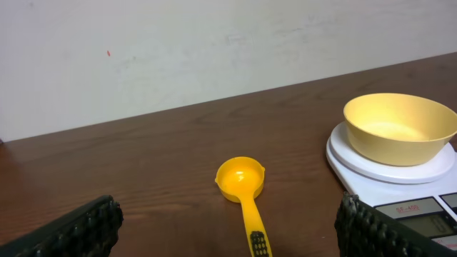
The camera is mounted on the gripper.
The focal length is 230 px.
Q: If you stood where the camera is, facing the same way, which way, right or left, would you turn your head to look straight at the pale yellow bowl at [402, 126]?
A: right
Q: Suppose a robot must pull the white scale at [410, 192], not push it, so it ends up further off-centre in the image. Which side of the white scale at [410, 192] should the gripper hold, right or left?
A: right
